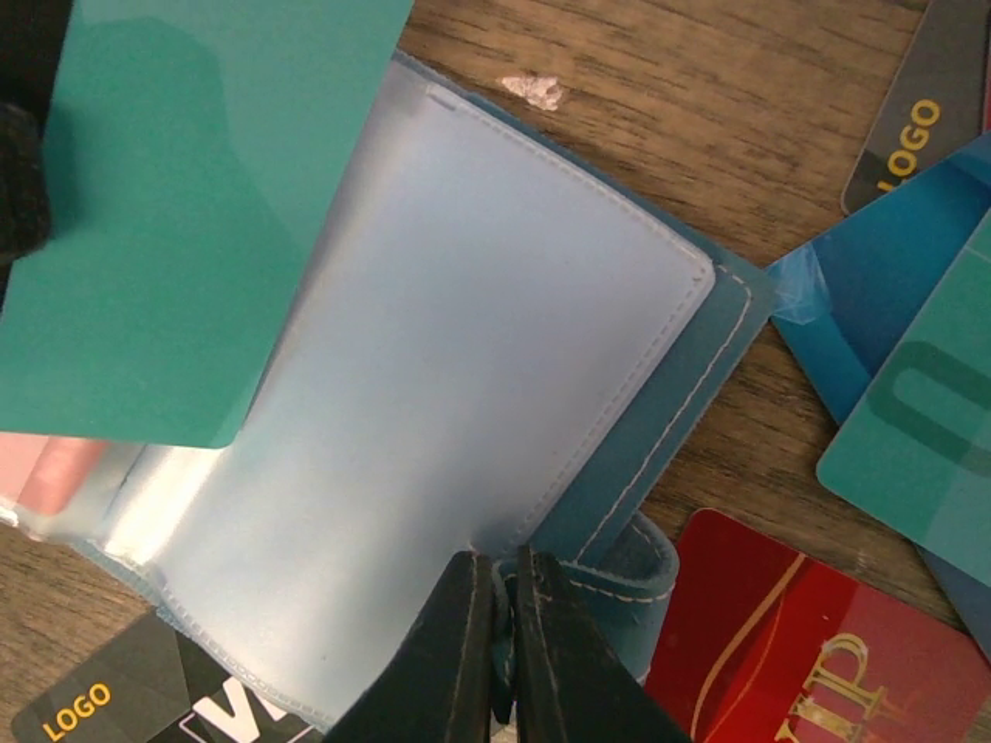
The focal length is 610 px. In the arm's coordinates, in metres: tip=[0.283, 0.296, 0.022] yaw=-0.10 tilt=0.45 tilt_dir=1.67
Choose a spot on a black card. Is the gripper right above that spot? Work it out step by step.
Black card: at (931, 115)
Where the gripper would land: (502, 589)
Gap right in the image: about 0.066 m
Gap up in the image: about 0.075 m
Image right, in the arm's axes = (cos(yaw), sin(yaw)) = (cos(-0.10), sin(-0.10)) = (0.995, -0.100)
Image up, in the arm's axes = (-sin(yaw), cos(yaw)) = (0.100, 0.995)
Move = gap right * image right + gap up * image up = 0.066 * (0.995, -0.100) + 0.075 * (0.100, 0.995) = (0.073, 0.068) m
New position = tip + move = (0.283, 0.296) + (0.073, 0.068) = (0.356, 0.364) m
Length of the move = sqrt(0.073^2 + 0.068^2) = 0.100 m
Lined up (within 0.02 m)? 0.100 >= 0.02, so no
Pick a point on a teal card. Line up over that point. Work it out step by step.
Teal card: at (208, 119)
Where the gripper would land: (502, 589)
Gap right in the image: about -0.035 m
Gap up in the image: about 0.066 m
Image right, in the arm's axes = (cos(yaw), sin(yaw)) = (cos(-0.10), sin(-0.10)) = (0.995, -0.100)
Image up, in the arm's axes = (-sin(yaw), cos(yaw)) = (0.100, 0.995)
Move = gap right * image right + gap up * image up = -0.035 * (0.995, -0.100) + 0.066 * (0.100, 0.995) = (-0.028, 0.069) m
New position = tip + move = (0.283, 0.296) + (-0.028, 0.069) = (0.255, 0.365) m
Length of the move = sqrt((-0.028)^2 + 0.069^2) = 0.074 m
Lined up before moving (within 0.02 m)? 0.074 >= 0.02, so no
